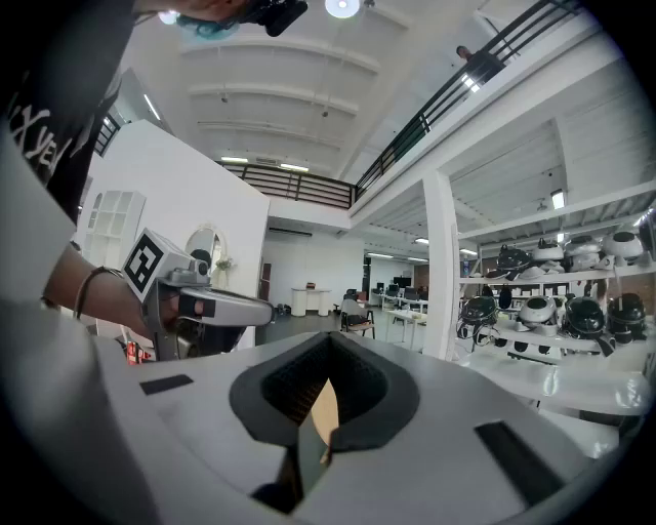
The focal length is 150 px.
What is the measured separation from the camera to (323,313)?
14.641 feet

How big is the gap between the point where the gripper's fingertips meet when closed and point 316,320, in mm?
4078

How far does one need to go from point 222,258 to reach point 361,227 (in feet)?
9.980

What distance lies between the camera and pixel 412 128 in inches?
75.85

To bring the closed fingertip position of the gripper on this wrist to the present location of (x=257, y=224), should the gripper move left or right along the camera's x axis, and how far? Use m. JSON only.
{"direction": "left", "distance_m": 0.893}

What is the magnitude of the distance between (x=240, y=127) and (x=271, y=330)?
21.873 feet

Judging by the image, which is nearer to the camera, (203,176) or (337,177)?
(203,176)

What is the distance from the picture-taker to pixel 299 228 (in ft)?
14.810

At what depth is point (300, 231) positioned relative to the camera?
4559 mm

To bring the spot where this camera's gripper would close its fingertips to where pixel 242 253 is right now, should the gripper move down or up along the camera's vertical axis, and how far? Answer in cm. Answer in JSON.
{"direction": "up", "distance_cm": 13.6}

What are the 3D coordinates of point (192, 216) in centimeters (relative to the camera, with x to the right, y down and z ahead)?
(-172.2, -55.1, 153.1)

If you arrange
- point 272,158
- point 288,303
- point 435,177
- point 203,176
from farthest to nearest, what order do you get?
point 272,158 → point 288,303 → point 203,176 → point 435,177

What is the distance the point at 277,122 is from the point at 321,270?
5286mm

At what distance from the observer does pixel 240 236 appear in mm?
1728

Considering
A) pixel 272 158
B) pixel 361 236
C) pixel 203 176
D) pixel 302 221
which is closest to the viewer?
pixel 203 176

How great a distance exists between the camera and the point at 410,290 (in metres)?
5.243

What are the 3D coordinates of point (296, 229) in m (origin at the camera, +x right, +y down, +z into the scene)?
(-0.971, -0.940, 4.495)

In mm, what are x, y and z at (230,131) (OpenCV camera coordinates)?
(-3795, -4937, 4280)

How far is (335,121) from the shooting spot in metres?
4.002

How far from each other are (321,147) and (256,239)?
5.394m

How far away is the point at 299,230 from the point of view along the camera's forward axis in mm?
4555

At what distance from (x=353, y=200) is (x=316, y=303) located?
10.312 ft

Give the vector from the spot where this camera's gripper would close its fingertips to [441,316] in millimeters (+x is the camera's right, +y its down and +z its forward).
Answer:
(1095, 489, 1162)

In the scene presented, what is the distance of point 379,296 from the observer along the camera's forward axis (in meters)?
6.040

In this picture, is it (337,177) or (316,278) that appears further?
(337,177)

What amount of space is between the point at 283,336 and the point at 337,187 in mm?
3775

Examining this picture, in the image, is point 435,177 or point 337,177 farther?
point 337,177
